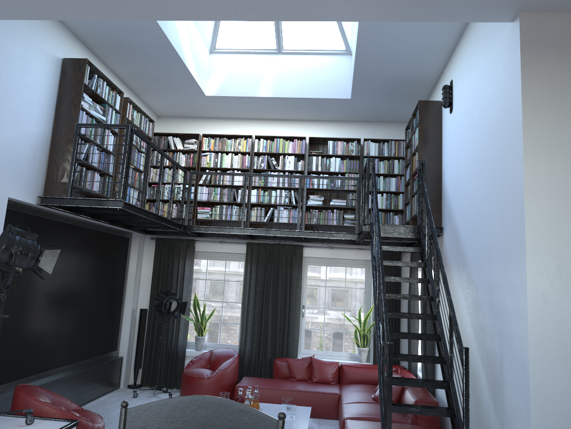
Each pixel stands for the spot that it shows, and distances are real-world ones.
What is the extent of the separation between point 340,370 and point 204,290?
258 centimetres

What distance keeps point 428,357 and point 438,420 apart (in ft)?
4.73

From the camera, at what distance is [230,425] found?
1.14 metres

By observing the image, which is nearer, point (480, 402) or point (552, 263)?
point (552, 263)

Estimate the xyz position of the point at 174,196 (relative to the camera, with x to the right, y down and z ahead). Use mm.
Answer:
(-1843, 37, 8186)

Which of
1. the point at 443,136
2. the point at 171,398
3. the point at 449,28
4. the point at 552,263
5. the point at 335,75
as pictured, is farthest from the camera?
the point at 335,75

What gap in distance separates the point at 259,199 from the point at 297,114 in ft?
5.11

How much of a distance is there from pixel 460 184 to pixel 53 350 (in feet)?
16.7

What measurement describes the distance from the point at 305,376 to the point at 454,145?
3.92 metres

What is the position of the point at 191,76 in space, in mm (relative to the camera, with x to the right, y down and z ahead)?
(-1318, -1658, 6930)

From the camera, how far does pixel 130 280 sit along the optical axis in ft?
26.3

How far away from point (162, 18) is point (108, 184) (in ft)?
9.63

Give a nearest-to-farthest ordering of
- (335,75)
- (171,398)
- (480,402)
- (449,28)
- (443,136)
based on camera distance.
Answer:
(171,398), (480,402), (449,28), (443,136), (335,75)

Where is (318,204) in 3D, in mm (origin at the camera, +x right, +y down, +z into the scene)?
(534, 153, 7950)

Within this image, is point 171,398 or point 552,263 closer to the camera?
point 171,398

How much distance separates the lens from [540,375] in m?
3.22

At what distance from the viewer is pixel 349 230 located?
8.09m

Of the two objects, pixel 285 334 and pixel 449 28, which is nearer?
pixel 449 28

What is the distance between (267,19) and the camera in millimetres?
3982

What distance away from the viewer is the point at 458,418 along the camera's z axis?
3.83 metres

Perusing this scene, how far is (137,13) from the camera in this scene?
4004 millimetres

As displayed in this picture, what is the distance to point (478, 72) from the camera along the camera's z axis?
15.4ft

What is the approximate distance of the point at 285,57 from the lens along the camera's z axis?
763 centimetres
